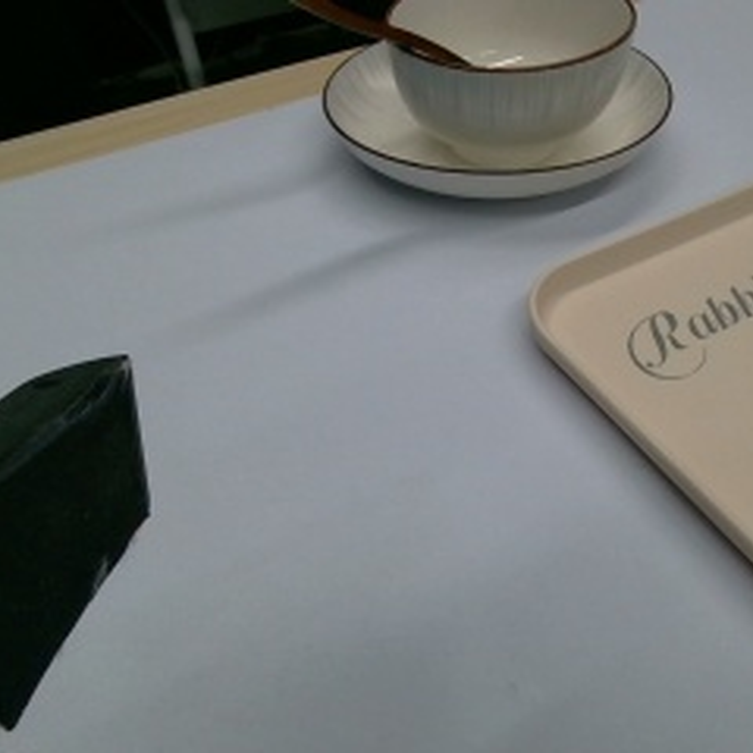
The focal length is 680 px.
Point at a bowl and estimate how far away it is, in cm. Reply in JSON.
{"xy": [503, 108], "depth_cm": 29.0}
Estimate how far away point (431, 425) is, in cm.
24.2
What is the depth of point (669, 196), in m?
0.336
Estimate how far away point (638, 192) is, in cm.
33.8
